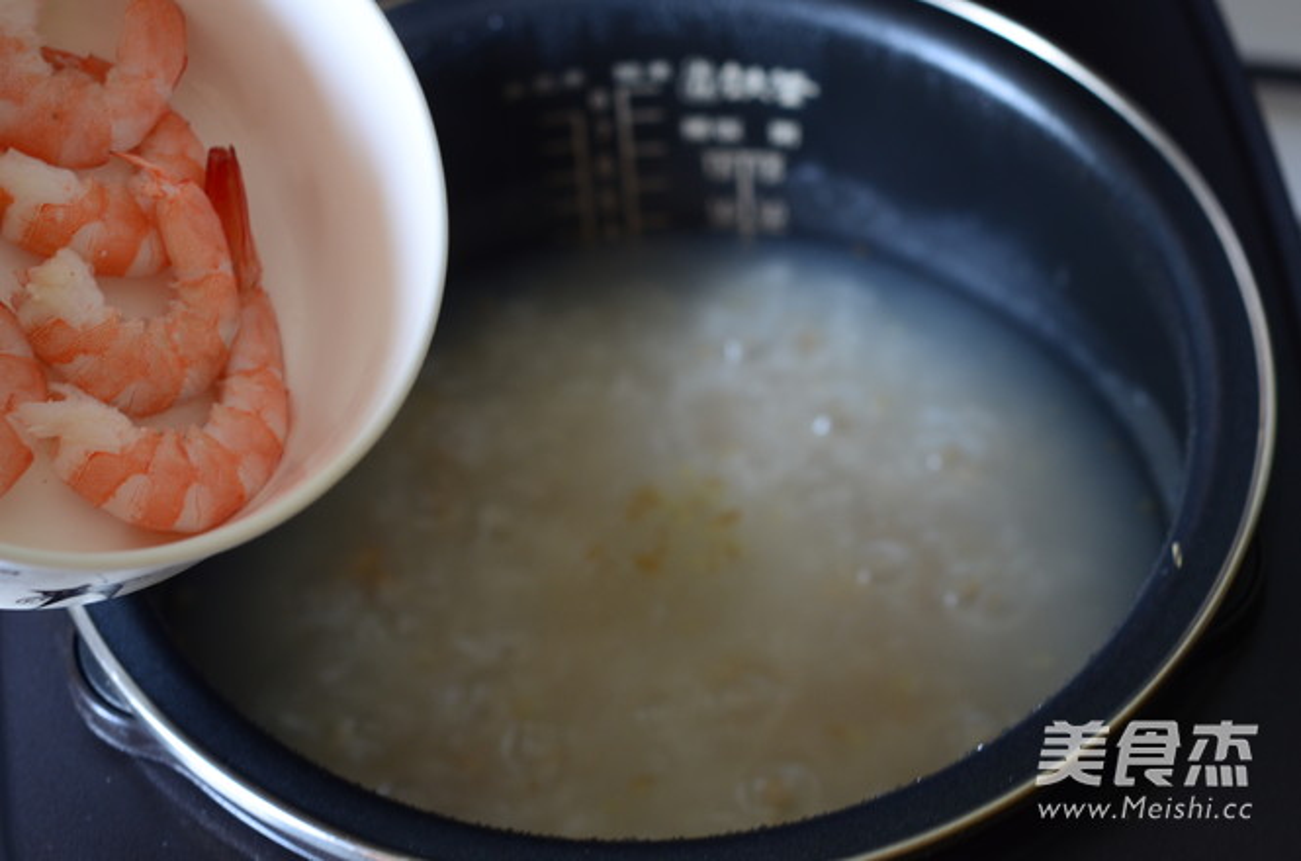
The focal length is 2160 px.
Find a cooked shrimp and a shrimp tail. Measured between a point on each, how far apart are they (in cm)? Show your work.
Cooked shrimp: pixel (190, 453), depth ≈ 31.0 cm
Shrimp tail: pixel (233, 214), depth ≈ 32.7 cm
Gap in the image plane ≈ 3.6 cm
Depth gap = 32.7 − 31.0 = 1.7 cm
Distance = √(gap in the image plane² + depth gap²) = √(3.6² + 1.7²) = 4.0 cm
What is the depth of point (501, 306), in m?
0.462
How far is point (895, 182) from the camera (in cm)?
44.8
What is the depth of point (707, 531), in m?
0.418
